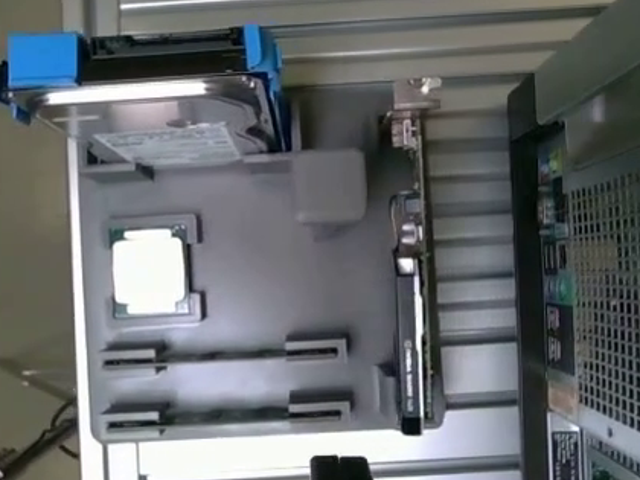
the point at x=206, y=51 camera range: 225 mm
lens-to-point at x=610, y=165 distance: 278 mm
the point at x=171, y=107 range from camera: 242 mm
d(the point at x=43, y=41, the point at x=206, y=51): 61 mm
